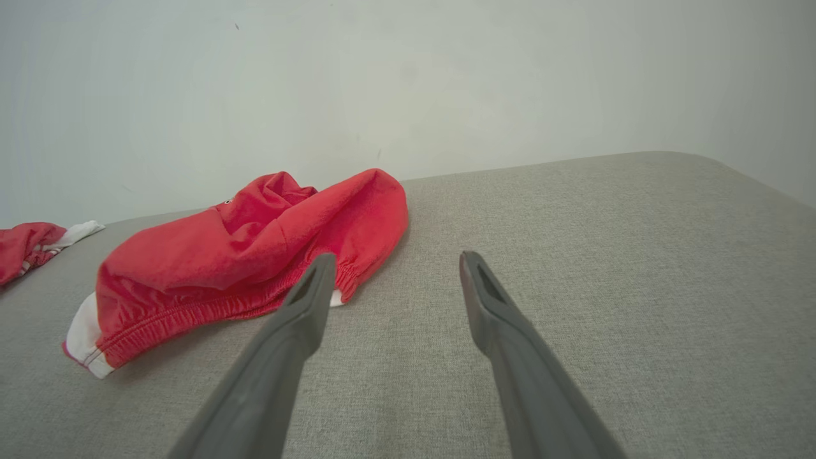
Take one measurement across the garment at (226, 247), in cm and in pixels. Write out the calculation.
Physical size ~ 9.3 cm
Edge pixels: (214, 207), (248, 318)
Size in the image = sqrt((248 - 214)**2 + (318 - 207)**2) = 116 px
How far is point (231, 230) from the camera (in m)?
0.251
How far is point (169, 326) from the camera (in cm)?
21.5
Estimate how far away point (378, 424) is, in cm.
16.8
